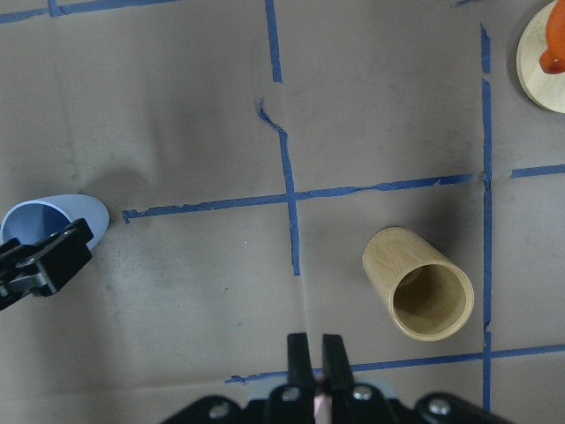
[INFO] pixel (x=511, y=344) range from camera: 53.8cm
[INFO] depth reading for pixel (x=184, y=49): 46.3cm
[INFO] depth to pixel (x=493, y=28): 45.6cm
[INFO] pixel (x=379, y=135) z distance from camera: 48.2cm
